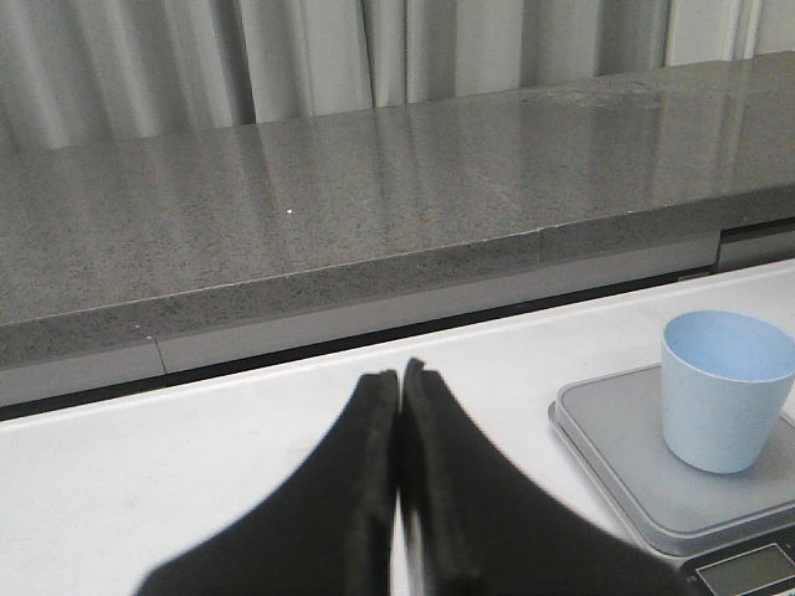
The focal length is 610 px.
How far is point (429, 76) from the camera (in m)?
1.139
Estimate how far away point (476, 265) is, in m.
0.592
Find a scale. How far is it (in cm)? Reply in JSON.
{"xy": [724, 527], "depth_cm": 35.7}
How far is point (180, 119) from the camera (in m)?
1.078
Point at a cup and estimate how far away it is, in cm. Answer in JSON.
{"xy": [727, 363], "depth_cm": 40.0}
